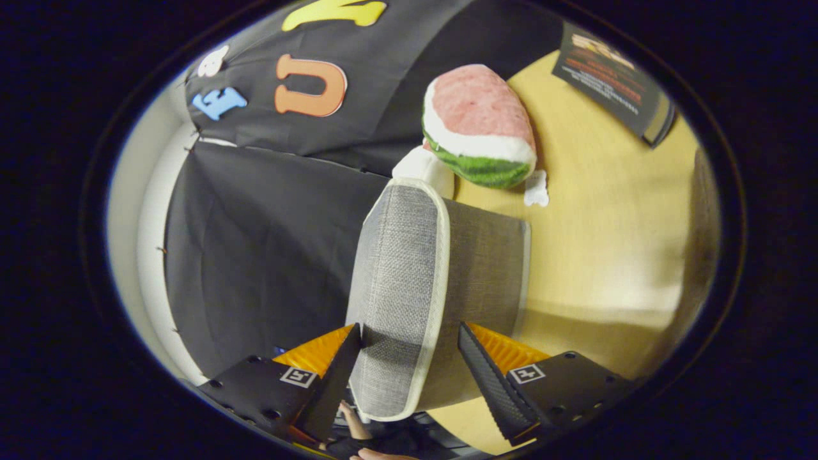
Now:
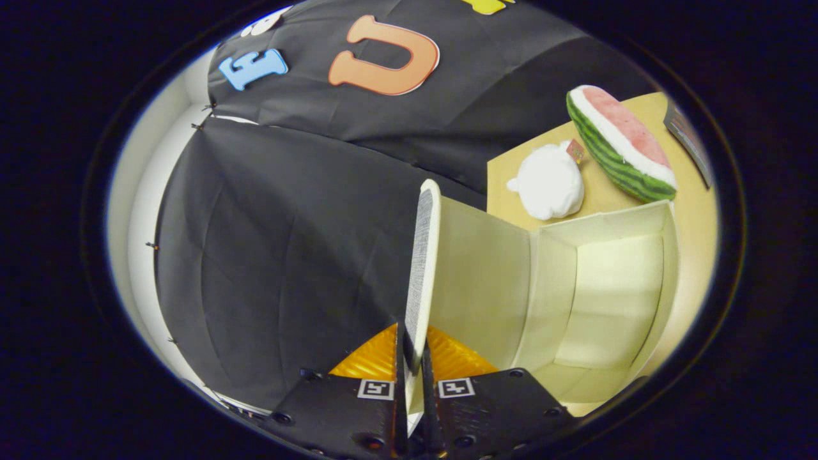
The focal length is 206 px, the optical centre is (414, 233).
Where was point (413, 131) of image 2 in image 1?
[351, 142]
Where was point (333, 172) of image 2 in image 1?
[296, 182]
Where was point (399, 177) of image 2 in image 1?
[351, 182]
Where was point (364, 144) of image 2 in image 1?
[318, 156]
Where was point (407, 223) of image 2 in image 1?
[358, 221]
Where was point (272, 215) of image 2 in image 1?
[253, 221]
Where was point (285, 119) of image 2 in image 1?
[256, 142]
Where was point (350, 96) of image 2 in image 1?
[295, 120]
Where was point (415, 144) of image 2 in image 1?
[357, 152]
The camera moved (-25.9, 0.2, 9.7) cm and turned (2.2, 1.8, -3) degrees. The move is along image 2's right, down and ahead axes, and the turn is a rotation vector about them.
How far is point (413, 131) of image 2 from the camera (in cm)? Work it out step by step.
In image 1: (351, 142)
Lens distortion: too large to triangulate
Estimated depth ≈ 65.3 cm
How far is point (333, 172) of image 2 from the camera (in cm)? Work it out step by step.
In image 1: (296, 182)
Lens distortion: too large to triangulate
Estimated depth ≈ 74.3 cm
